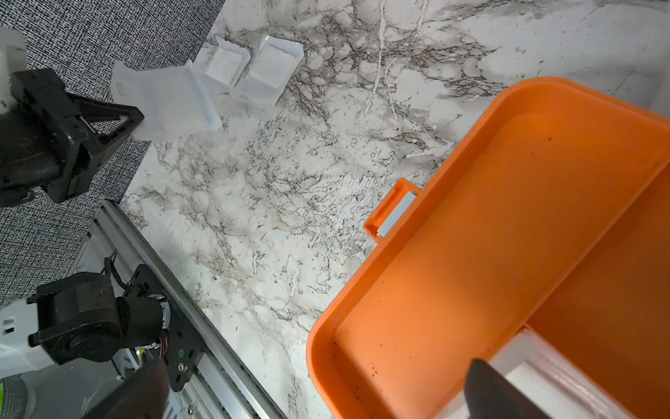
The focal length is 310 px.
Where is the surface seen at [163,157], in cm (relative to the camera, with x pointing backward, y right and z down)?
(-56.3, -32.6, -9.1)

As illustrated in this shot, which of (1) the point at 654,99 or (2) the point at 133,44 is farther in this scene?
(2) the point at 133,44

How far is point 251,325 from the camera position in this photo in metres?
0.38

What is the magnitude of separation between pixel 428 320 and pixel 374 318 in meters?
0.04

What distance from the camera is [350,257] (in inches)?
13.74

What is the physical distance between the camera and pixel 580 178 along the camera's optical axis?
0.18 meters

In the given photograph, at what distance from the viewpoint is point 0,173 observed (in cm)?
20.6

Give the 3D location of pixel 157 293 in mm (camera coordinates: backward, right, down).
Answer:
(-460, -275, 121)

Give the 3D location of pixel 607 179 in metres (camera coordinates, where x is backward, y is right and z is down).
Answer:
(-0.178, 0.149, -0.015)

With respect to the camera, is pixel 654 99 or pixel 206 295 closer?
pixel 654 99

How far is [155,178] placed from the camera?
0.56m

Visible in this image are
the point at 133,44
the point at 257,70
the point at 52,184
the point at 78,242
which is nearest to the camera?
the point at 52,184

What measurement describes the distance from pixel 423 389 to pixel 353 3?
1.527 feet

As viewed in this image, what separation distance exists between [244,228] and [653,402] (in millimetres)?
397

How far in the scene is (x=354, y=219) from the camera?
0.36 m

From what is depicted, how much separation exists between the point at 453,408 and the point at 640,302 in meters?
0.10

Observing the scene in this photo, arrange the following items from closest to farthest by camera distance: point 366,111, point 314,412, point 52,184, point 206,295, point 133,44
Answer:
1. point 52,184
2. point 314,412
3. point 366,111
4. point 206,295
5. point 133,44

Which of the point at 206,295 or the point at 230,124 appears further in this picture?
the point at 230,124

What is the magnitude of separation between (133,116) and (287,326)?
0.890 ft

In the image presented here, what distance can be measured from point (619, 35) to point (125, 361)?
0.71m

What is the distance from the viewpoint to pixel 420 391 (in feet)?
0.62

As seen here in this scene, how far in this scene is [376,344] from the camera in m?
0.21

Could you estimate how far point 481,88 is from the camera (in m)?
0.34
